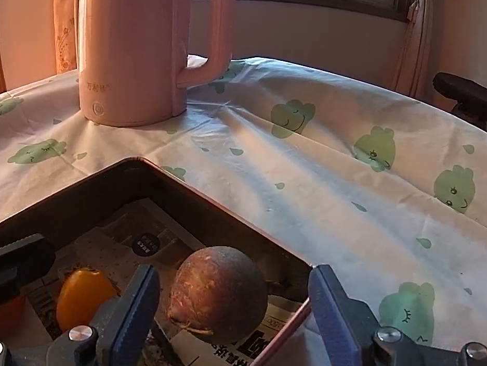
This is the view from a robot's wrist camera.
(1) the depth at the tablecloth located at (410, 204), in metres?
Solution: 0.251 metres
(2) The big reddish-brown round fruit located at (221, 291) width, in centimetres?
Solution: 4.4 centimetres
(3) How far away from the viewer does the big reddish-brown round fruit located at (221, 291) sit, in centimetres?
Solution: 12.9 centimetres
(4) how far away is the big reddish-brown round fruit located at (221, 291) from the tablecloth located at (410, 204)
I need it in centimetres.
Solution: 20.4 centimetres
